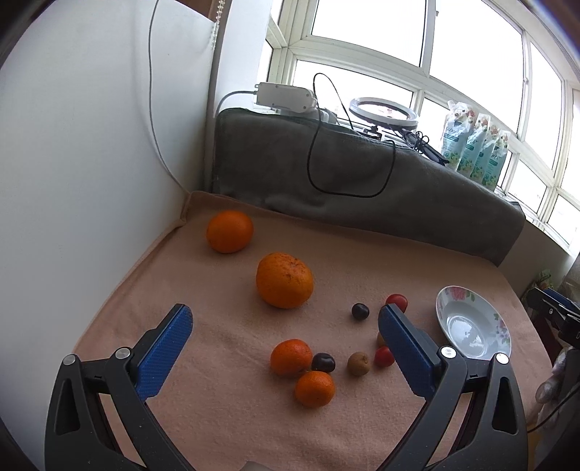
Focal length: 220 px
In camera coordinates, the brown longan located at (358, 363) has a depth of 7.7 inches.
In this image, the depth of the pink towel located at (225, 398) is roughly 6.4 inches.
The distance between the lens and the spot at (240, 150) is 15.5 inches.
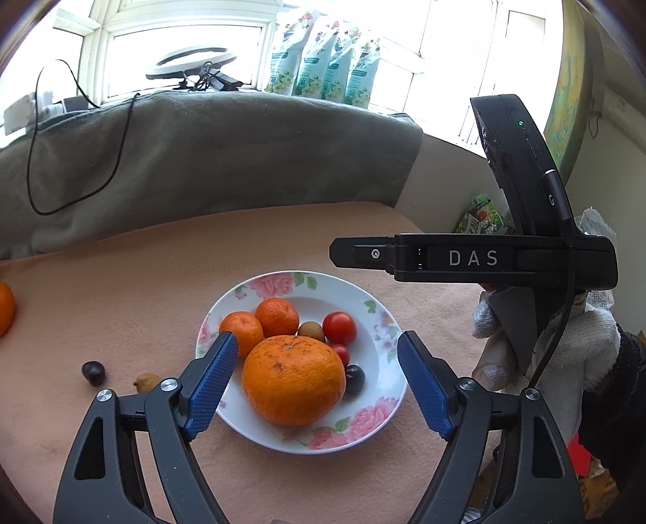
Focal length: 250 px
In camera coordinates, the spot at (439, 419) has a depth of 2.5 inches.
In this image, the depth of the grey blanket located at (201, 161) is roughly 10.6 inches.
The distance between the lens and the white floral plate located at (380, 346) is 8.6 inches.
